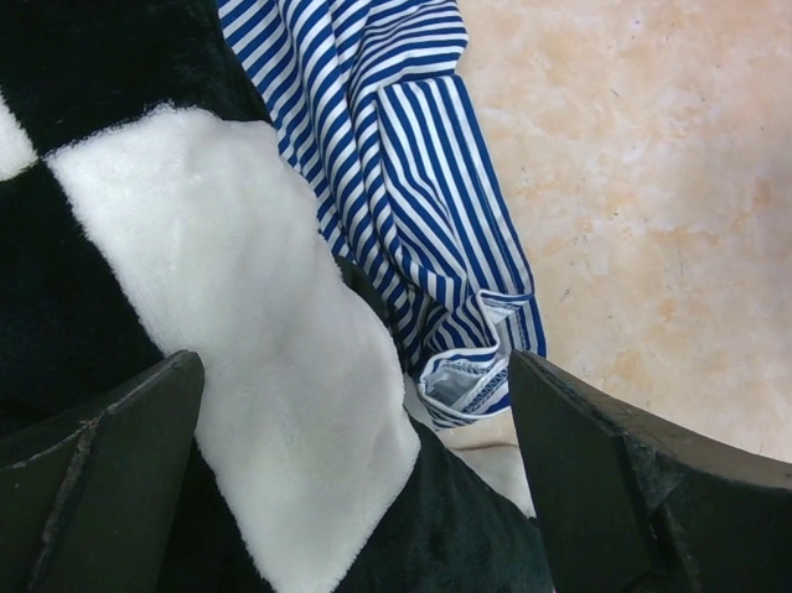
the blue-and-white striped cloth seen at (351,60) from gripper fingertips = 23 cm
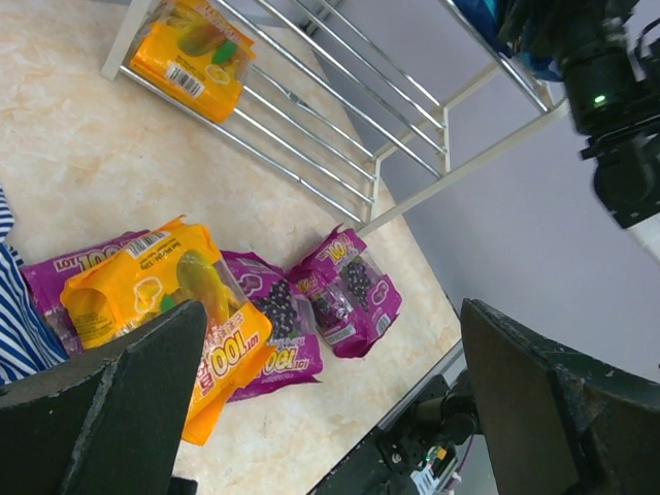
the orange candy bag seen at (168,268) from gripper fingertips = 29 cm
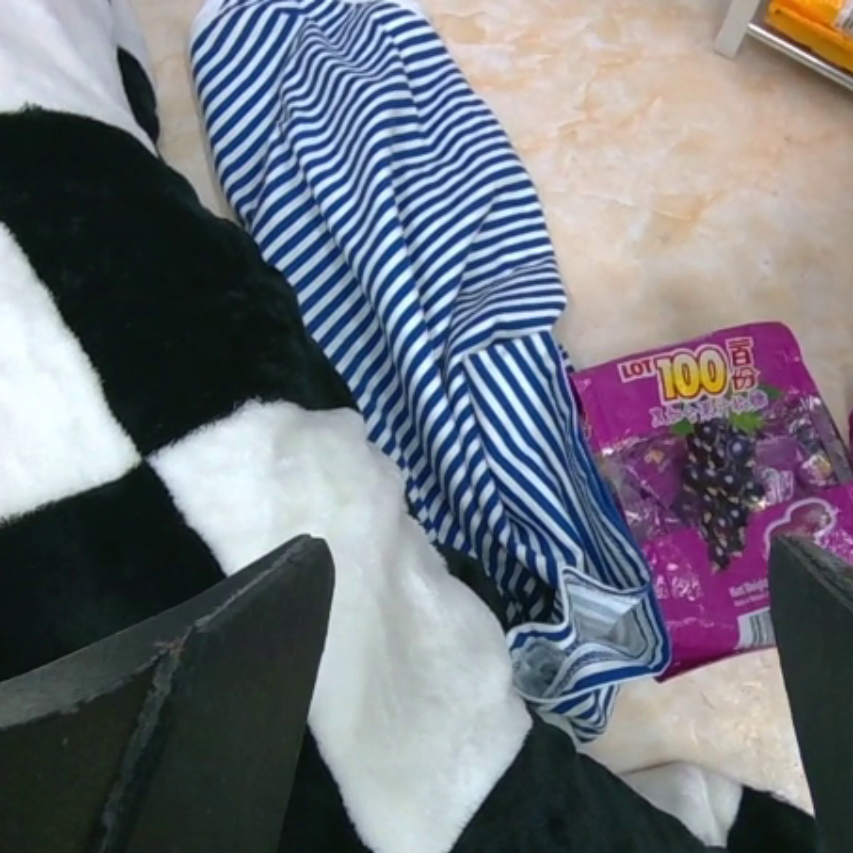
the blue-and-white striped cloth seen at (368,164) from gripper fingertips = 35 cm
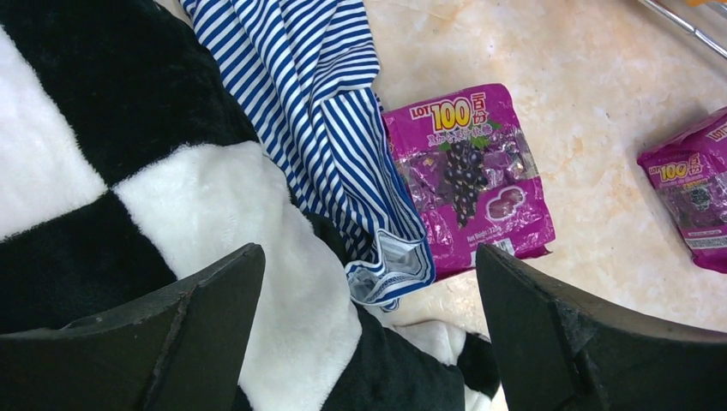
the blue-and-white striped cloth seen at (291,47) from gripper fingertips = 27 cm
